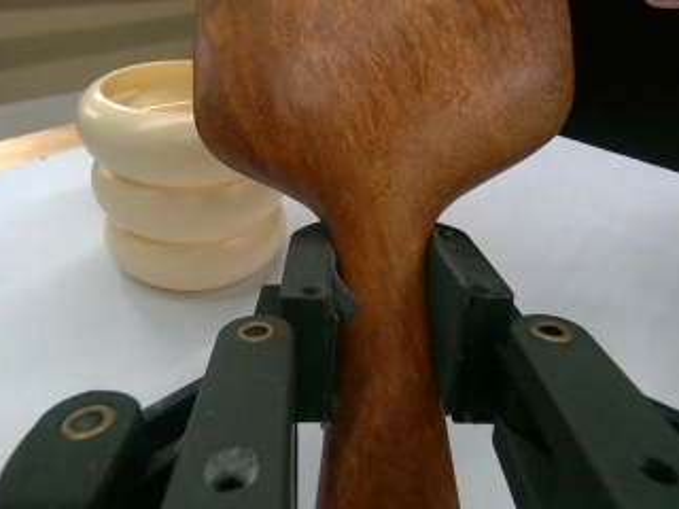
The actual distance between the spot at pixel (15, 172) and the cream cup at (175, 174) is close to 0.214 m.
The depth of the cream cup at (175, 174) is 0.206 m.
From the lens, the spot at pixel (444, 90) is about 0.086 m away.
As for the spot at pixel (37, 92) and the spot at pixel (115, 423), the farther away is the spot at pixel (37, 92).
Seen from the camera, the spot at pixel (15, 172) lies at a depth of 0.337 m.
